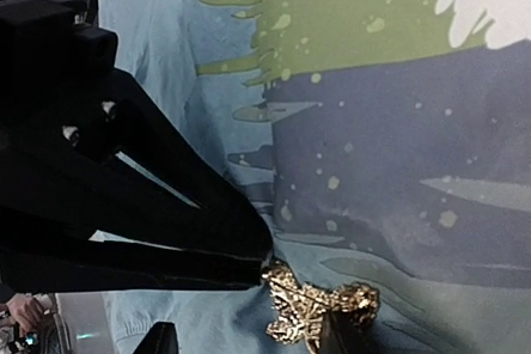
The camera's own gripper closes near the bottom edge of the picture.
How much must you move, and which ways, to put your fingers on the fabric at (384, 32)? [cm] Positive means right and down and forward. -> [3.1, -6.9, 2.5]
